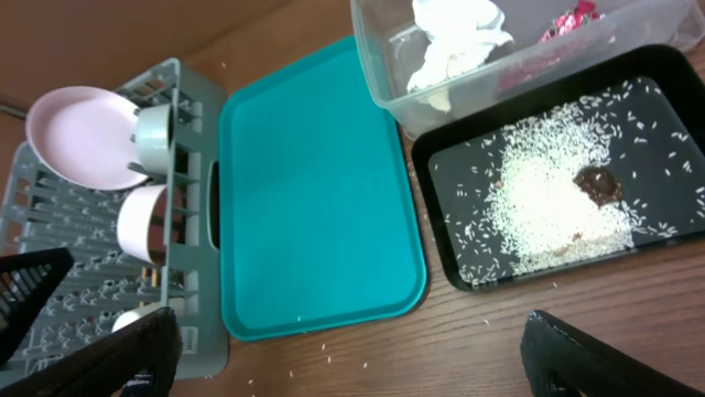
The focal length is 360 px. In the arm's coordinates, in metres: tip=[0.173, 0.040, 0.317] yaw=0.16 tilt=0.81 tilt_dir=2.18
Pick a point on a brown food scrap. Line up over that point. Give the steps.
Brown food scrap: pixel (596, 181)
Spot straight below the gripper: (476, 309)
Error right in the image ~ 0.124 m
Error up in the image ~ 0.120 m
Image right, in the arm's axes = (cos(yaw), sin(yaw)) = (cos(0.16), sin(0.16)) = (0.987, 0.159)
Image up, in the arm's axes = (-sin(yaw), cos(yaw)) = (-0.159, 0.987)
Move = error right * image right + error up * image up = 0.124 * (0.987, 0.159) + 0.120 * (-0.159, 0.987) = (0.103, 0.138) m
Goal = tip + move = (0.173, 0.040) + (0.103, 0.138) = (0.276, 0.178) m
Distance to move = sqrt(0.103**2 + 0.138**2) = 0.172 m
Already lined up (within 0.02 m)? 0.172 >= 0.02, so no
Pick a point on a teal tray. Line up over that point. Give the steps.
Teal tray: pixel (324, 264)
Spot straight below the gripper: (476, 309)
Error right in the image ~ -0.189 m
Error up in the image ~ 0.055 m
Image right, in the arm's axes = (cos(yaw), sin(yaw)) = (cos(0.16), sin(0.16)) = (0.987, 0.159)
Image up, in the arm's axes = (-sin(yaw), cos(yaw)) = (-0.159, 0.987)
Move = error right * image right + error up * image up = -0.189 * (0.987, 0.159) + 0.055 * (-0.159, 0.987) = (-0.195, 0.024) m
Goal = tip + move = (0.173, 0.040) + (-0.195, 0.024) = (-0.022, 0.064) m
Distance to move = sqrt((-0.195)**2 + 0.024**2) = 0.196 m
Already lined up (within 0.02 m)? 0.196 >= 0.02, so no
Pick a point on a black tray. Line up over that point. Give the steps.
Black tray: pixel (654, 66)
Spot straight below the gripper: (476, 309)
Error right in the image ~ 0.193 m
Error up in the image ~ 0.237 m
Image right, in the arm's axes = (cos(yaw), sin(yaw)) = (cos(0.16), sin(0.16)) = (0.987, 0.159)
Image up, in the arm's axes = (-sin(yaw), cos(yaw)) = (-0.159, 0.987)
Move = error right * image right + error up * image up = 0.193 * (0.987, 0.159) + 0.237 * (-0.159, 0.987) = (0.153, 0.265) m
Goal = tip + move = (0.173, 0.040) + (0.153, 0.265) = (0.326, 0.305) m
Distance to move = sqrt(0.153**2 + 0.265**2) = 0.306 m
Already lined up (within 0.02 m)? 0.306 >= 0.02, so no
